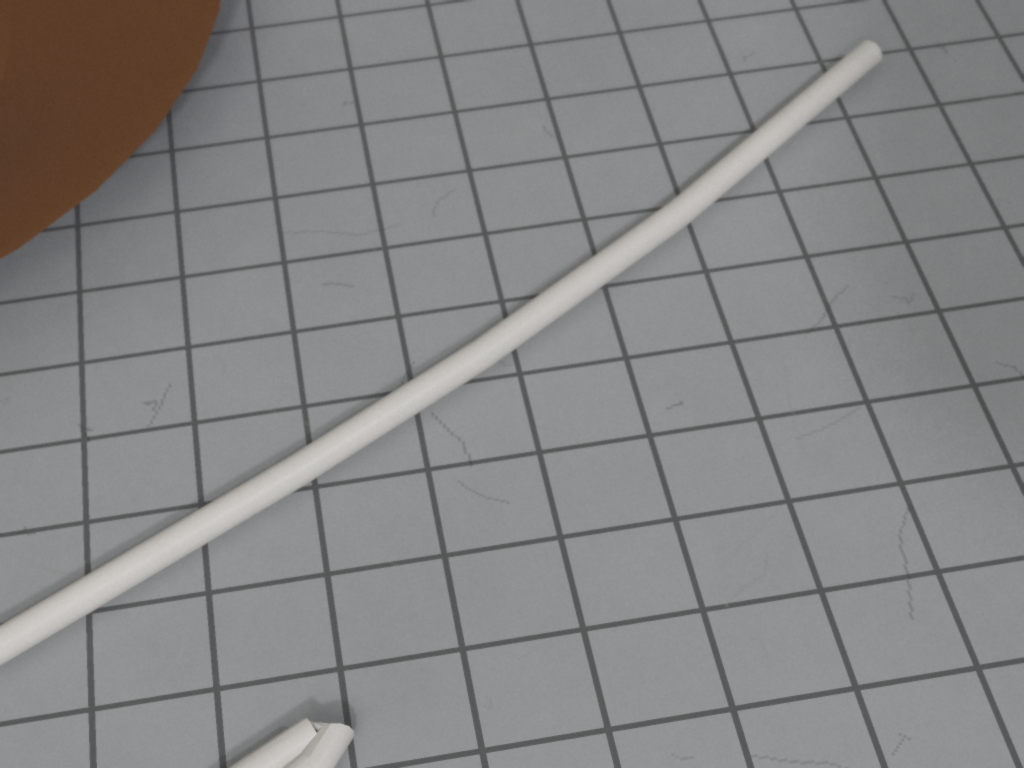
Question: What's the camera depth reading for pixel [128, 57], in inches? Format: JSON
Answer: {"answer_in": 15.0}

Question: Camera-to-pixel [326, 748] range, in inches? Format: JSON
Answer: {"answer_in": 11.0}

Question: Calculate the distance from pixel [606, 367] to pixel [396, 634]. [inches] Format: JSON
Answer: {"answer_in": 2.6}

